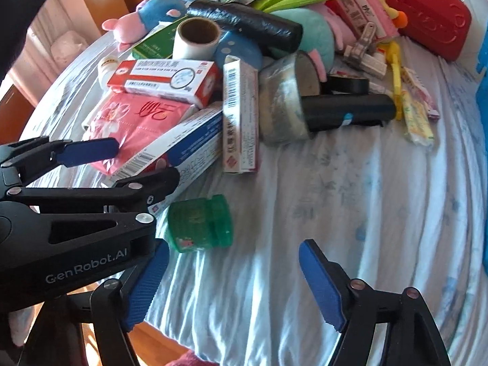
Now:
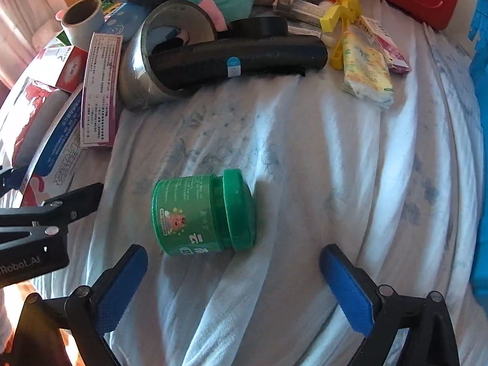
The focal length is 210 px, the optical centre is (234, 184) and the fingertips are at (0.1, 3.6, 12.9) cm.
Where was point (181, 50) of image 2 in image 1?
[312, 100]
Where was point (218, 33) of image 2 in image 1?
[321, 83]
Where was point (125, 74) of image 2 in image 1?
[271, 111]
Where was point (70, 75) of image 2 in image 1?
[207, 89]
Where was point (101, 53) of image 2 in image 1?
[247, 83]
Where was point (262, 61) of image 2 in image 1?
[364, 117]
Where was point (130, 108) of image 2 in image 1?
[267, 141]
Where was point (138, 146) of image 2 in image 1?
[283, 176]
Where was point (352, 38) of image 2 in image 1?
[408, 96]
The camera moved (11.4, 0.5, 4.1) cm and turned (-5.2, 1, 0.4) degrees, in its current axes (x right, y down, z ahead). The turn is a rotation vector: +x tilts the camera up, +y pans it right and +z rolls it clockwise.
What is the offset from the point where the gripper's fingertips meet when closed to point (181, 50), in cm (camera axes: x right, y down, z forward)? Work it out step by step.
Same point in image 1: (312, 100)
Lens distortion: too large to triangulate
Estimated depth ≈ 13.7 cm
Right of the camera ≈ -4.1 cm
Down from the camera ≈ -10.5 cm
Offset = (right, down, depth) − fingertips = (-4.1, -10.5, 13.7) − (0.1, 3.6, 12.9) = (-4.2, -14.1, 0.8) cm
If I closed now, would that point be between the fingertips? no
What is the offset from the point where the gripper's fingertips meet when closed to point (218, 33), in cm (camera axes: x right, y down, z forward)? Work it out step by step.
Same point in image 1: (321, 83)
Lens distortion: too large to triangulate
Estimated depth ≈ 16.3 cm
Right of the camera ≈ -1.6 cm
Down from the camera ≈ -14.5 cm
Offset = (right, down, depth) − fingertips = (-1.6, -14.5, 16.3) − (0.1, 3.6, 12.9) = (-1.7, -18.1, 3.4) cm
If I closed now, would that point be between the fingertips? no
